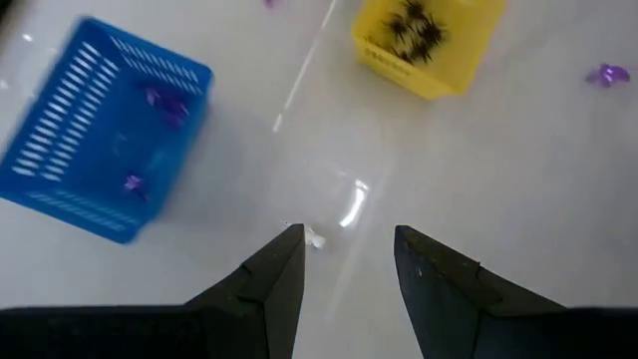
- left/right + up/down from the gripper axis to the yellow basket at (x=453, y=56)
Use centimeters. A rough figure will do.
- You'd move 13 cm to the right and 7 cm up.
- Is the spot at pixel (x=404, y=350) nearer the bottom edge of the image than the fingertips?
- Yes.
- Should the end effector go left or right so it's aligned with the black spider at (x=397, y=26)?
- Hmm, right.
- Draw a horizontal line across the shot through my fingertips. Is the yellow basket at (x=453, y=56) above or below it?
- The yellow basket at (x=453, y=56) appears above the fingertips in the shot.
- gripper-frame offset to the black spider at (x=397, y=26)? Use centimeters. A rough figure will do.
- Using the gripper's own axes, the move from the fingertips to the black spider at (x=397, y=26) is 7 cm to the right, 10 cm up and 28 cm forward.
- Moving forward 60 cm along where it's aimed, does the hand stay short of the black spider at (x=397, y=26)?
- no
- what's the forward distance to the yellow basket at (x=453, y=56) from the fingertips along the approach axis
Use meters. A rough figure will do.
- That'd be 0.26 m.
